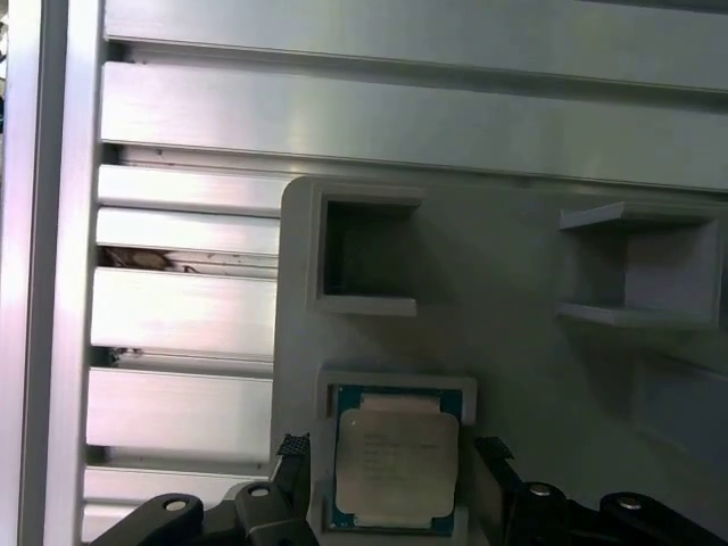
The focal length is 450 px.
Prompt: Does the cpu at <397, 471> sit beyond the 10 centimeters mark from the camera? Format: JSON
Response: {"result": true}

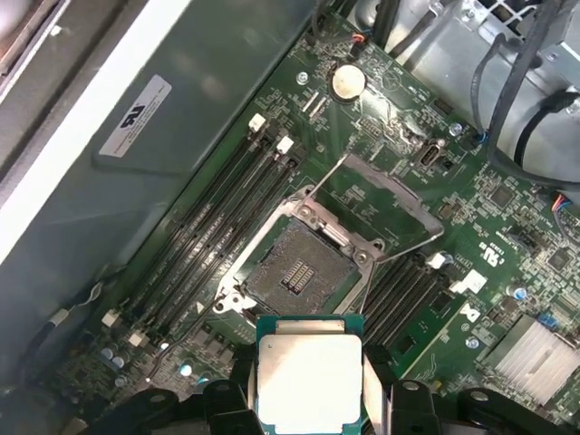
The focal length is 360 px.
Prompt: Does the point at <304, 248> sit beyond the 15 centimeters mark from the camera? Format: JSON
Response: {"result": true}

